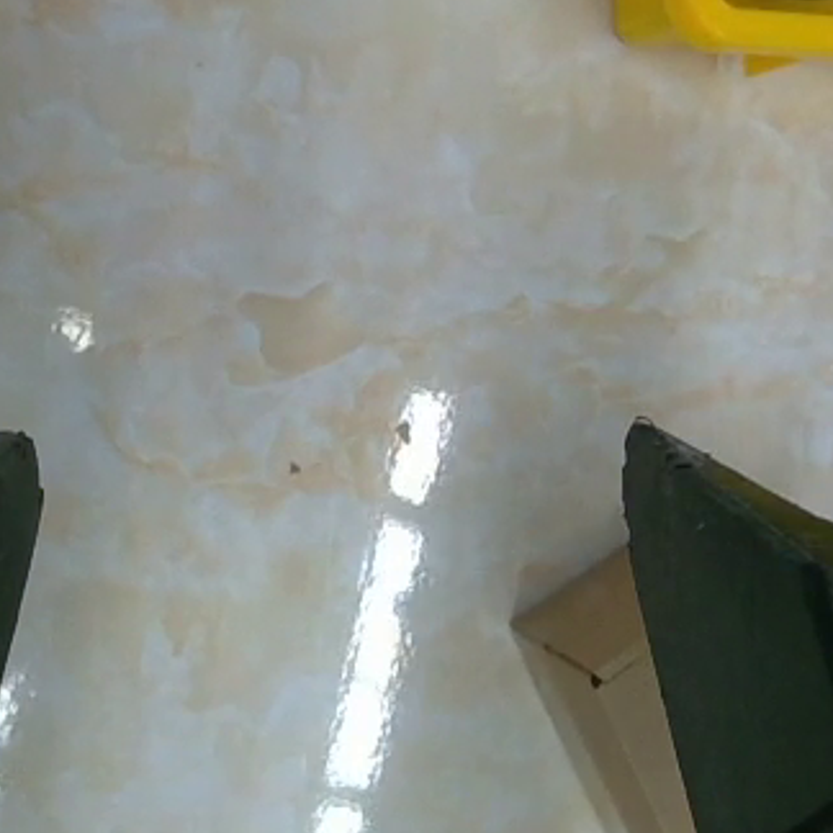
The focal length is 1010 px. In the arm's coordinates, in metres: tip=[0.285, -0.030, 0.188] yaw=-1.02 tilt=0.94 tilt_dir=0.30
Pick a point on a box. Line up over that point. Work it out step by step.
Box: at (582, 638)
Going straight down, the gripper lands at: (157, 402)
Gap right in the picture ≈ 0.130 m
Gap up in the picture ≈ -0.076 m
Picture right, in the arm's axes = (cos(yaw), sin(yaw)) = (cos(-1.02), sin(-1.02)) = (0.523, -0.852)
Picture up, in the arm's axes = (-sin(yaw), cos(yaw)) = (0.852, 0.523)
Move = gap right × picture right + gap up × picture up = 0.130 × (0.523, -0.852) + (-0.076) × (0.852, 0.523) = (0.003, -0.151) m
Target = tip + move = (0.285, -0.030) + (0.003, -0.151) = (0.288, -0.181) m
Length of the move = √(0.003² + (-0.151)²) = 0.151 m
Lined up already (within 0.02 m)? 0.151 ≥ 0.02, so no
